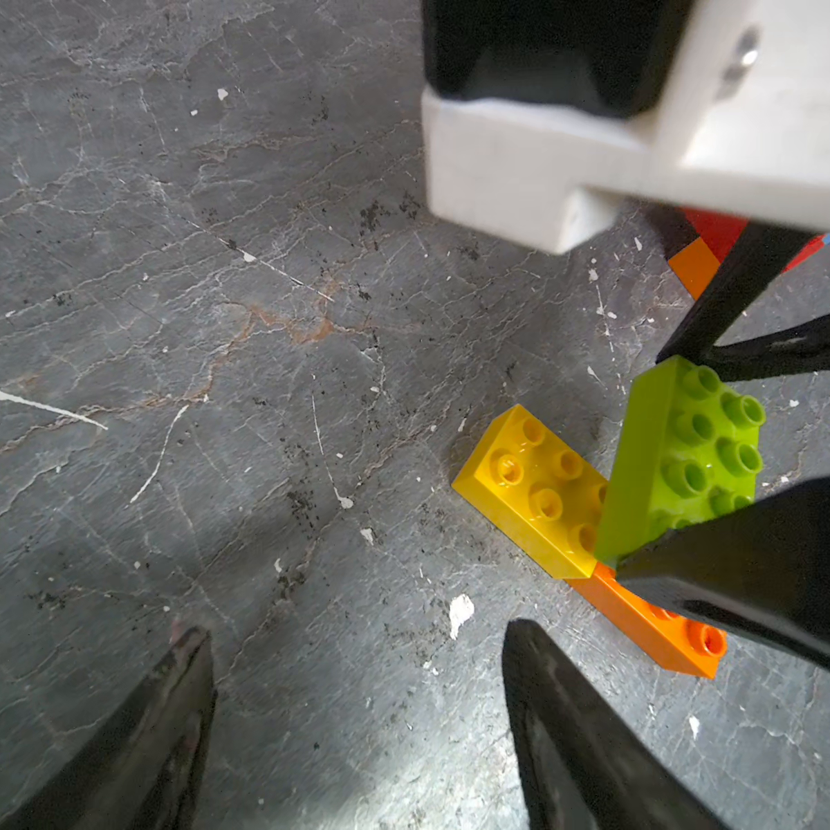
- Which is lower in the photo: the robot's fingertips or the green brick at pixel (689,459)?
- the robot's fingertips
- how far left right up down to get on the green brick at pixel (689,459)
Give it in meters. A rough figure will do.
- 0.09 m to the right, then 0.01 m up
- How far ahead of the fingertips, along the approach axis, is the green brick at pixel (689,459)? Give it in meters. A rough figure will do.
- 0.05 m
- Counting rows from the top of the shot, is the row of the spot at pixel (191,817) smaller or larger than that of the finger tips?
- larger
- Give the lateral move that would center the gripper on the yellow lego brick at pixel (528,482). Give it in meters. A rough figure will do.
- 0.05 m to the right
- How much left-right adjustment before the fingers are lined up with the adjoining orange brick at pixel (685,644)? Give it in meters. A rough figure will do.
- 0.10 m to the right
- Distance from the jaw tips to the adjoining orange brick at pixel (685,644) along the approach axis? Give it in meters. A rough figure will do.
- 0.04 m
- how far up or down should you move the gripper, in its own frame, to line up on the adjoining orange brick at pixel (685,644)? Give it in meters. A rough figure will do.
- 0.05 m down
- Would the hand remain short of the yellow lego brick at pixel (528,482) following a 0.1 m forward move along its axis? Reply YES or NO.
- NO
